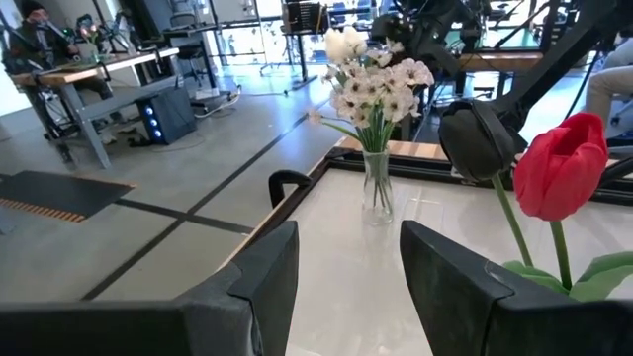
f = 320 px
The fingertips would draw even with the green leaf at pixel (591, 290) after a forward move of 2.3cm.
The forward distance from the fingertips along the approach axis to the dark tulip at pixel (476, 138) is 8.0cm.
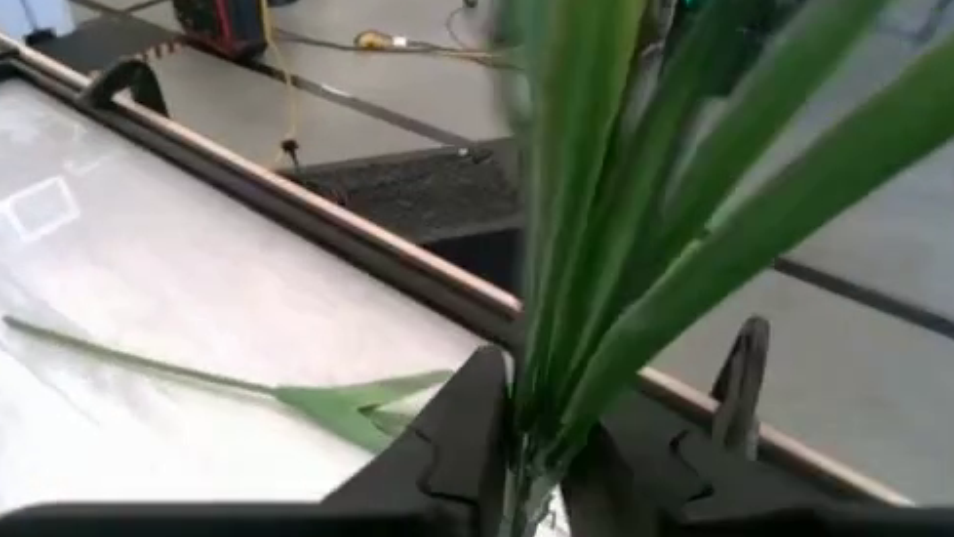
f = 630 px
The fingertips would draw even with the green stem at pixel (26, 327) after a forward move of 26.1cm.
